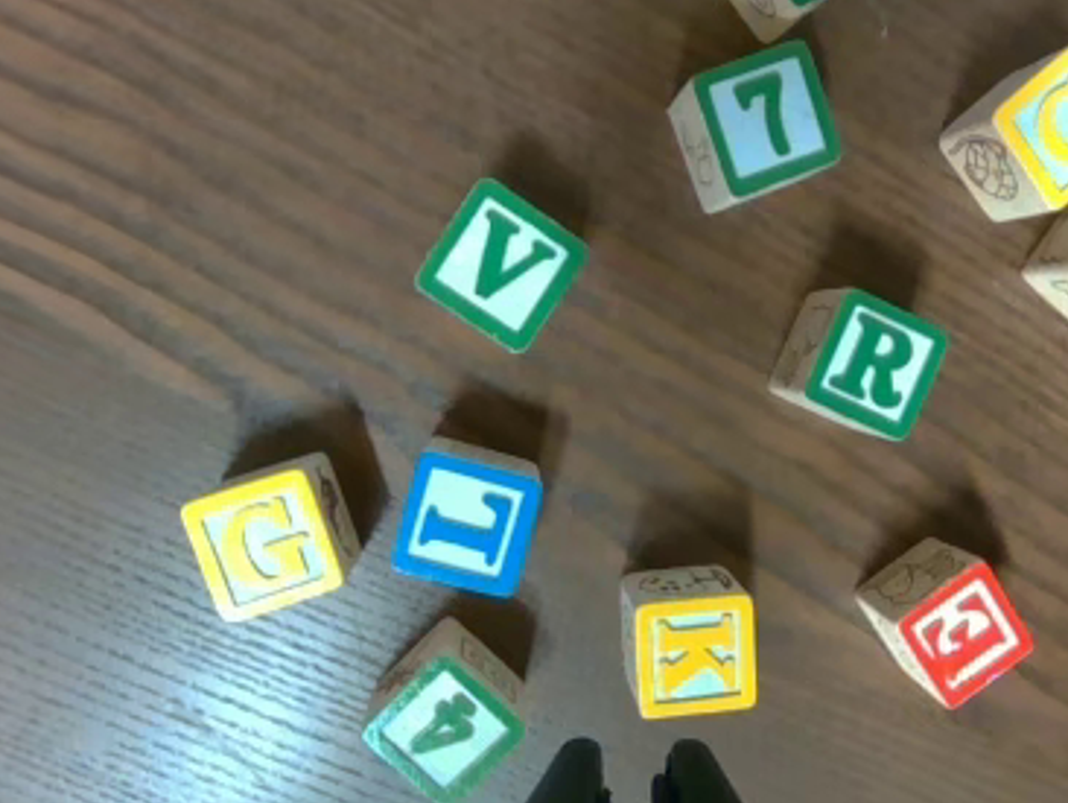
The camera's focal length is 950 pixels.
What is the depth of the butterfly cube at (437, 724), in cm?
23.0
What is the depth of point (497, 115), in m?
0.244
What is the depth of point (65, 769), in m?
0.251
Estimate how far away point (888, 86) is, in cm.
25.6
